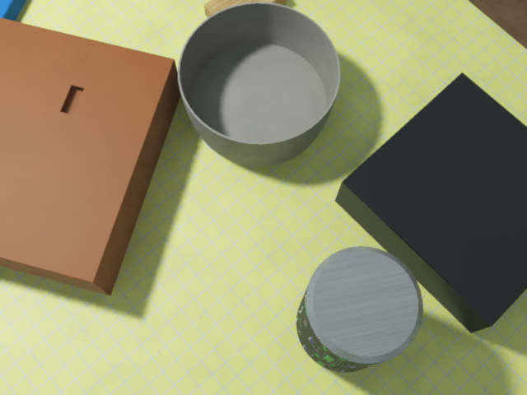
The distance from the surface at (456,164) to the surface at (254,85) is 19cm.
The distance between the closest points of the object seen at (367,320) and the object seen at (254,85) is 10cm.
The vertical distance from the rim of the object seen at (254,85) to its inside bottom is 5cm.
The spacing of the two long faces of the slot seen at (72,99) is 1cm.
